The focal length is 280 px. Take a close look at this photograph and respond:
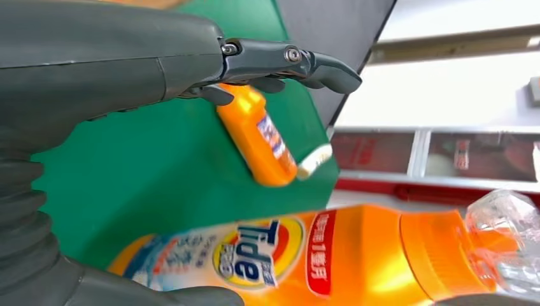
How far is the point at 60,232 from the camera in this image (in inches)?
11.13
